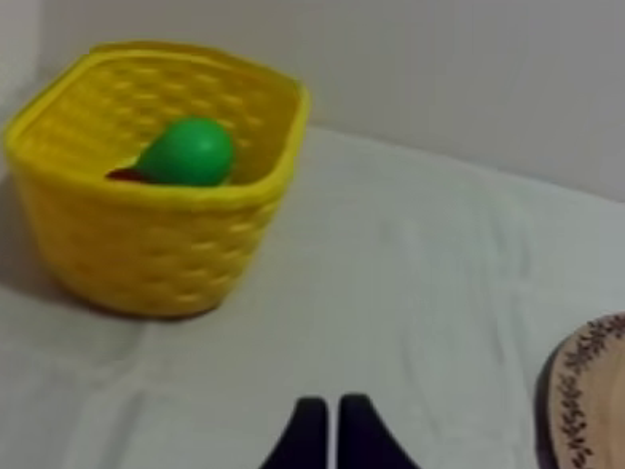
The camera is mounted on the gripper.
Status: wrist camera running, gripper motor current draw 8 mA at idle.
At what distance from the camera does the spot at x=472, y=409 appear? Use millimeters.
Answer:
Roughly 378 millimeters.
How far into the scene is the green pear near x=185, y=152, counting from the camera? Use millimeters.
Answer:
Roughly 439 millimeters.
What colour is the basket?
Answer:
Bright yellow
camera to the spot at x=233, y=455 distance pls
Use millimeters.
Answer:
Roughly 326 millimeters.
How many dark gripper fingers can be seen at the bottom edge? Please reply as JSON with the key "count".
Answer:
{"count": 2}
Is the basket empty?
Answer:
No, it isn't.
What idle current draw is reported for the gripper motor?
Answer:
The gripper motor is drawing 8 mA at idle.
